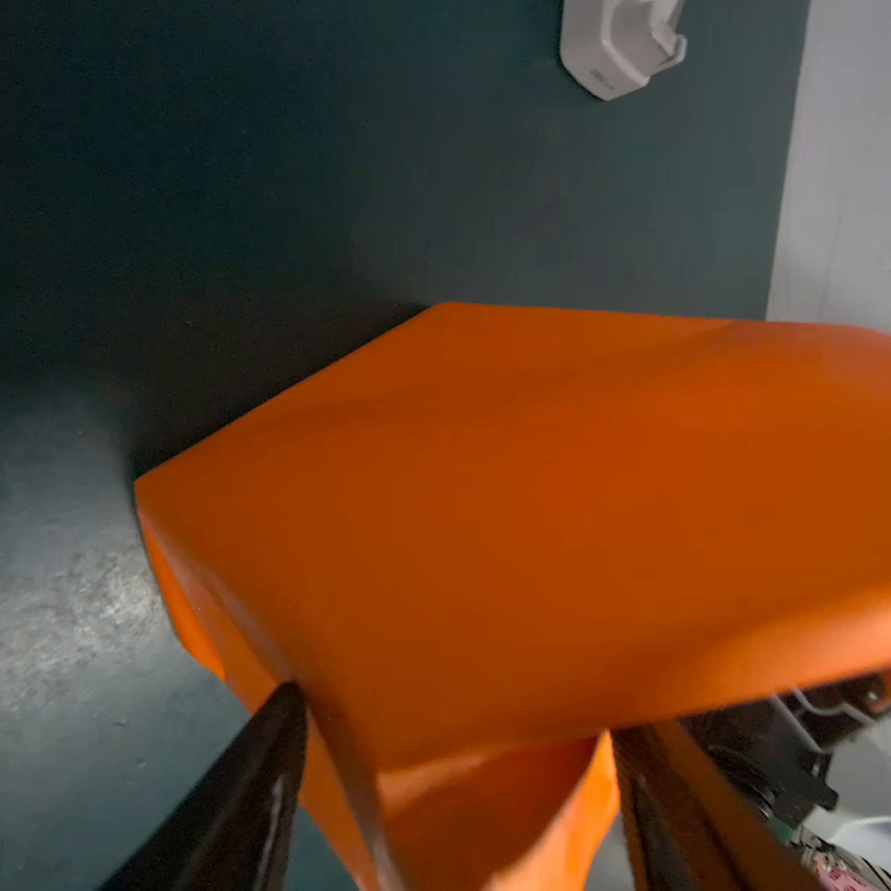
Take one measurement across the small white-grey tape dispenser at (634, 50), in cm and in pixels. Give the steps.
Real size ≈ 6.0 cm
Edge pixels: (559, 50), (686, 50)
Size in the image = 686 − 559 = 127 px
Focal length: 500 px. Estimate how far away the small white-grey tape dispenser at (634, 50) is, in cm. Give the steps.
Depth = focal length × real size / size in the image = 500 × 6.0 / 127 = 23.6 cm
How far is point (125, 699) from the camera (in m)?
0.161
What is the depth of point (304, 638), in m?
0.090
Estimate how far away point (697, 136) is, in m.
0.362
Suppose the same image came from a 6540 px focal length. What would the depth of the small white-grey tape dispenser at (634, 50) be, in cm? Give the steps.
Depth = focal length × real size / size in the image = 6540 × 6.0 / 127 = 309.0 cm
